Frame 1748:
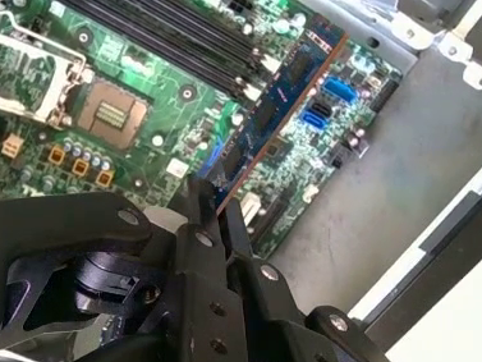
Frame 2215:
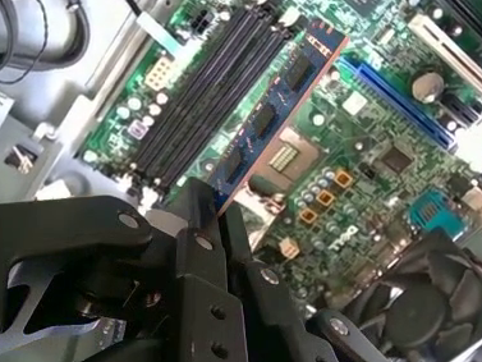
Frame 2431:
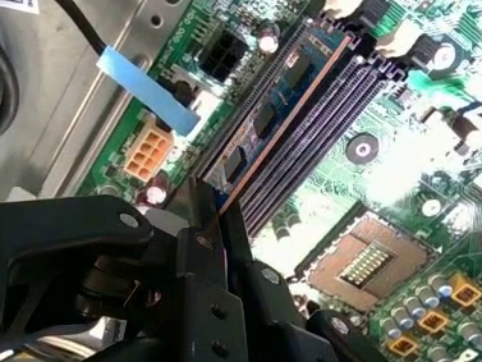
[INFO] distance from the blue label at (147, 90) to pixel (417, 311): 152mm.
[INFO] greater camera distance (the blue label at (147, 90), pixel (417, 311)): Pixel (417, 311).
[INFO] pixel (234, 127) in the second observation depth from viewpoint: 354mm.
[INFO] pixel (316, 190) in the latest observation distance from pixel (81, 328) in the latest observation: 119mm.
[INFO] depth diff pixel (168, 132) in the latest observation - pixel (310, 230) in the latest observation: -37mm.
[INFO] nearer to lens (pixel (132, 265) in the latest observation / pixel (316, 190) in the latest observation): Pixel (132, 265) in the latest observation.
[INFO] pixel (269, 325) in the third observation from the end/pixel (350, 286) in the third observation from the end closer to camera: Pixel (269, 325) in the third observation from the end.
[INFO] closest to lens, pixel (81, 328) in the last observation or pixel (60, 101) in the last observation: Pixel (81, 328) in the last observation.
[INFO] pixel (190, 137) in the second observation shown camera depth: 349mm.
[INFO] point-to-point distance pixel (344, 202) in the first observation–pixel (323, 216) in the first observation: 23mm.
